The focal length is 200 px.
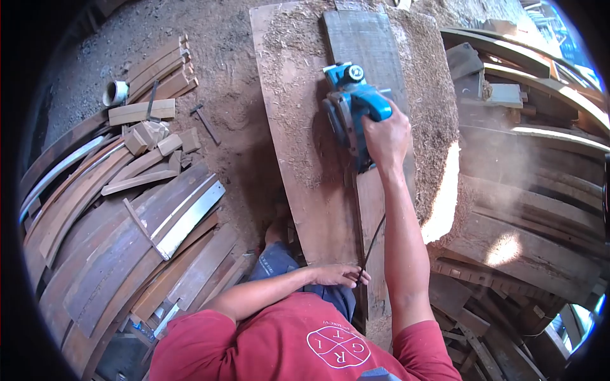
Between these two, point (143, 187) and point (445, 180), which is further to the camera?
point (143, 187)

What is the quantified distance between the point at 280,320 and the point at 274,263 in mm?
334

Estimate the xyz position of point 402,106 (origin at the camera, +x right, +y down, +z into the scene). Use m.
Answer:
(0.225, -0.250, 0.458)

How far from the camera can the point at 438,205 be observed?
623 millimetres

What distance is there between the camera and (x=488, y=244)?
0.780 m

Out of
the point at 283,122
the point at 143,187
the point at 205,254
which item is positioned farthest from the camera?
the point at 205,254

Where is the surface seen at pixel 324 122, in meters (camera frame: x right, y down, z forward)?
(0.013, -0.192, 0.474)

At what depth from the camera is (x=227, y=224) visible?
117.8cm

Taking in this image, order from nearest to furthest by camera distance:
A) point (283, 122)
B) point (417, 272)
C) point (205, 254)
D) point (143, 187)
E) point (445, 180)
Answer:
1. point (417, 272)
2. point (283, 122)
3. point (445, 180)
4. point (143, 187)
5. point (205, 254)

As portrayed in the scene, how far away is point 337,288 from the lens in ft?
2.121

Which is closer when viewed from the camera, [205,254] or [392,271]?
[392,271]

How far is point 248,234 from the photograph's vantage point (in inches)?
49.10

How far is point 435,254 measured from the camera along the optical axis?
1.128 metres

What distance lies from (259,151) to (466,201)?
4.113ft

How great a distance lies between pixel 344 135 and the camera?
0.400m

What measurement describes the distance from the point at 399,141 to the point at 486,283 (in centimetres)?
130.0

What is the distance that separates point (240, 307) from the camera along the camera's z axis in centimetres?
35.0

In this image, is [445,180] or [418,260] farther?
[445,180]

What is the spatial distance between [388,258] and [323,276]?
0.205m

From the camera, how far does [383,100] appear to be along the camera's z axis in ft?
1.022

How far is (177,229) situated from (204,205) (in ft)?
0.726

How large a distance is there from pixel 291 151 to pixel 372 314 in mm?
737

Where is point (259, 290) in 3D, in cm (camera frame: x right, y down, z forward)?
(-13.6, 20.8, 39.3)
